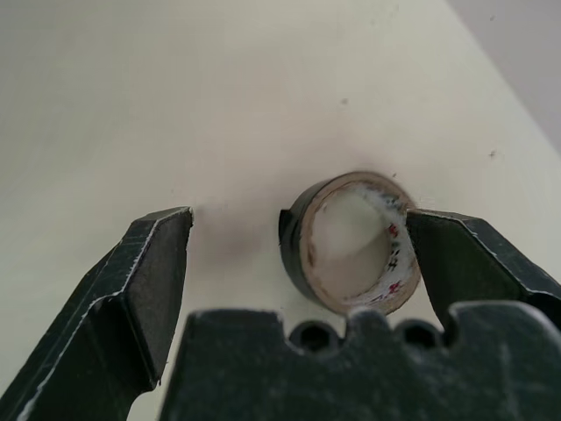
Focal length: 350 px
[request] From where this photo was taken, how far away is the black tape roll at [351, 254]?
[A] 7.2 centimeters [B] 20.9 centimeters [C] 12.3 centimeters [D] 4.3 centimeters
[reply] [C] 12.3 centimeters
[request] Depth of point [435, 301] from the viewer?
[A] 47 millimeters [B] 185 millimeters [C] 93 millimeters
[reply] [C] 93 millimeters
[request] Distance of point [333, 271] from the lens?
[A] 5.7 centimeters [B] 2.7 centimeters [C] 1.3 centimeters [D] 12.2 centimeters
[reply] [D] 12.2 centimeters
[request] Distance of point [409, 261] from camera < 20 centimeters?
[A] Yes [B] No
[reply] [A] Yes
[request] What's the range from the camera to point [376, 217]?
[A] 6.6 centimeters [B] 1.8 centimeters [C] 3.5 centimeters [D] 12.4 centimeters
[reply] [D] 12.4 centimeters
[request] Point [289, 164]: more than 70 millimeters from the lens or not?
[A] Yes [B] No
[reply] [A] Yes
